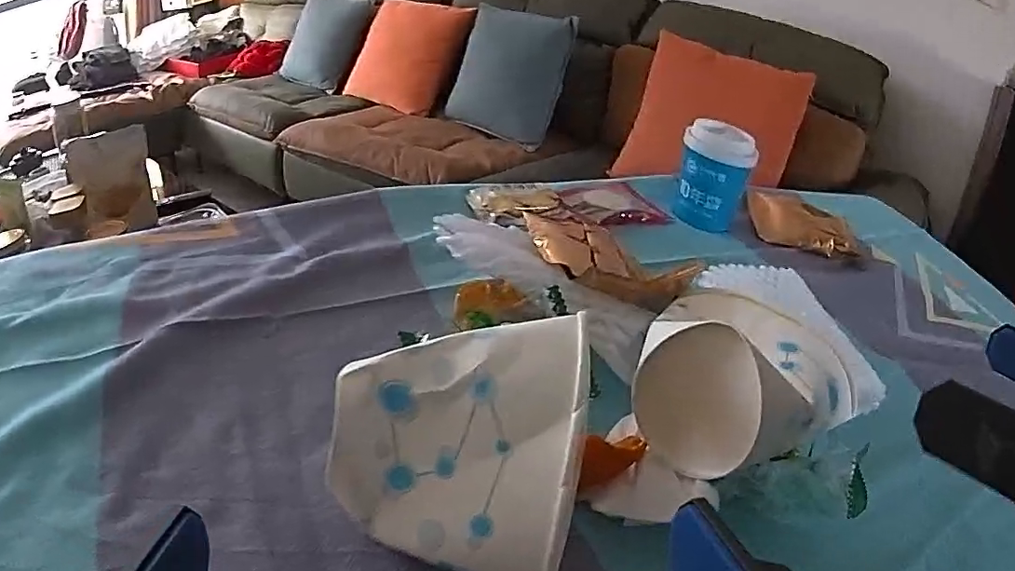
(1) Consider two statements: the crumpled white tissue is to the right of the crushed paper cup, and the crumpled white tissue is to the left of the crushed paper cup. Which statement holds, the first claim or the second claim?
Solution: the first claim
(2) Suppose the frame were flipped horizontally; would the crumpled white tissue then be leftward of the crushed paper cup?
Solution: yes
